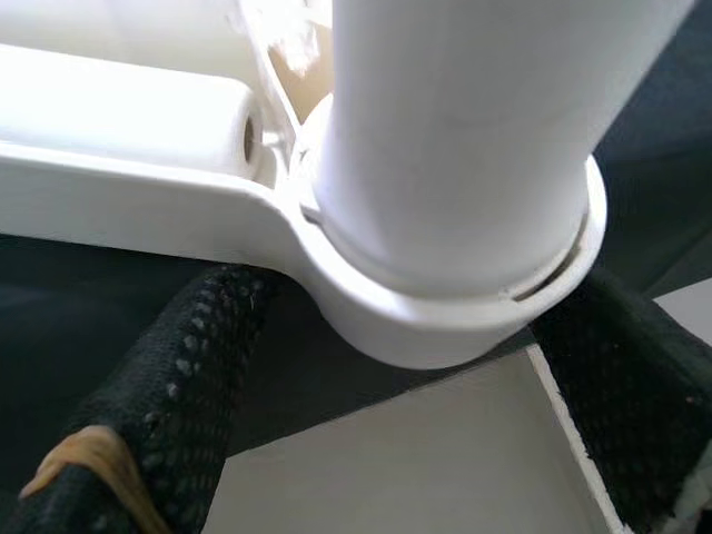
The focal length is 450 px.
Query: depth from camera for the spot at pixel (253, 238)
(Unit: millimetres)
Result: 76
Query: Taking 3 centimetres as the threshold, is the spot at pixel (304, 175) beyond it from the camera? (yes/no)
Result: yes
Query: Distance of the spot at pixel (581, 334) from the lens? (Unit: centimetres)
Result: 7.2
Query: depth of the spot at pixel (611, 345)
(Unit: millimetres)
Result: 66
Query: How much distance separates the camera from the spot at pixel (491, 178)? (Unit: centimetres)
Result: 6.1
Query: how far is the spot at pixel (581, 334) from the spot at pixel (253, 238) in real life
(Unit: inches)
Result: 2.2
